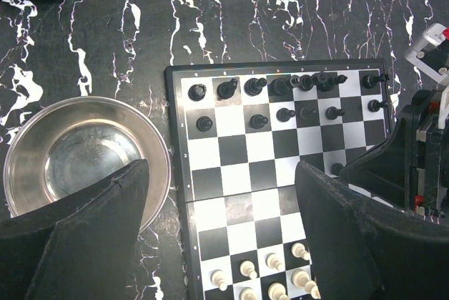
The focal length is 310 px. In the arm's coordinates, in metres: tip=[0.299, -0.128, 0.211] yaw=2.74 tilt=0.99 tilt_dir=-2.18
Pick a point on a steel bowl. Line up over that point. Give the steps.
Steel bowl: pixel (89, 134)
Spot straight below the gripper: (169, 160)
Gap right in the picture ≈ -0.080 m
Gap up in the picture ≈ 0.024 m
Picture right, in the arm's axes = (cos(yaw), sin(yaw)) = (cos(2.74), sin(2.74)) = (-0.920, 0.391)
Picture up, in the arm's axes = (-sin(yaw), cos(yaw)) = (-0.391, -0.920)
Move = gap right · picture right + gap up · picture up = -0.080 · (-0.920, 0.391) + 0.024 · (-0.391, -0.920) = (0.064, -0.053) m
New position = tip + move = (0.299, -0.128) + (0.064, -0.053) = (0.363, -0.181) m
Distance to move = √(0.064² + (-0.053)²) = 0.083 m
Lined up already (within 0.02 m)? 0.083 ≥ 0.02, so no
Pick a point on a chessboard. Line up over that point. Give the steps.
Chessboard: pixel (265, 115)
Spot straight below the gripper: (169, 160)
Gap right in the picture ≈ 0.104 m
Gap up in the picture ≈ 0.051 m
Picture right, in the arm's axes = (cos(yaw), sin(yaw)) = (cos(2.74), sin(2.74)) = (-0.920, 0.391)
Picture up, in the arm's axes = (-sin(yaw), cos(yaw)) = (-0.391, -0.920)
Move = gap right · picture right + gap up · picture up = 0.104 · (-0.920, 0.391) + 0.051 · (-0.391, -0.920) = (-0.116, -0.006) m
New position = tip + move = (0.299, -0.128) + (-0.116, -0.006) = (0.183, -0.134) m
Distance to move = √((-0.116)² + (-0.006)²) = 0.116 m
Lined up already (within 0.02 m)? 0.116 ≥ 0.02, so no
